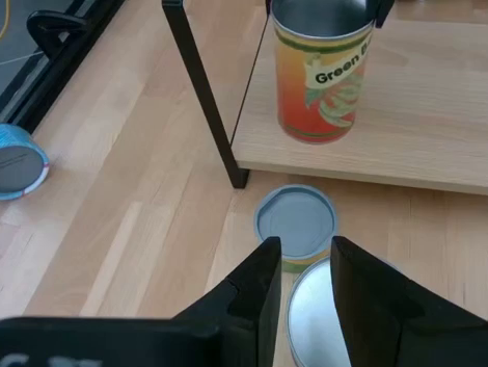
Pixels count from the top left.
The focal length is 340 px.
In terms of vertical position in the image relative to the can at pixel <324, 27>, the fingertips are further down.
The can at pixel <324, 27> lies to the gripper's right.
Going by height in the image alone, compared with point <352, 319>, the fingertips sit higher.
